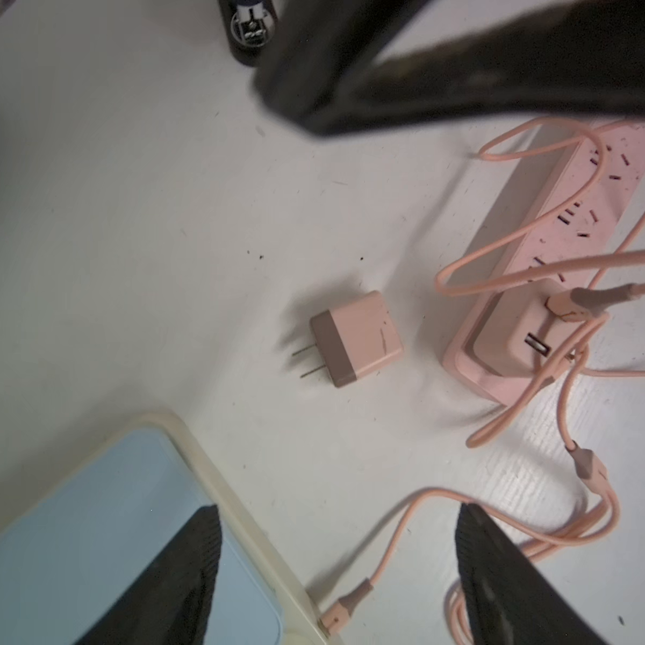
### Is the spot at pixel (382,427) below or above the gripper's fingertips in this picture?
above

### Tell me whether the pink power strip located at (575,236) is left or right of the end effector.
right

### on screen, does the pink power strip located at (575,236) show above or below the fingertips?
above

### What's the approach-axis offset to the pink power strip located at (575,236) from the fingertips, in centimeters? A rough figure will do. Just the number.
15

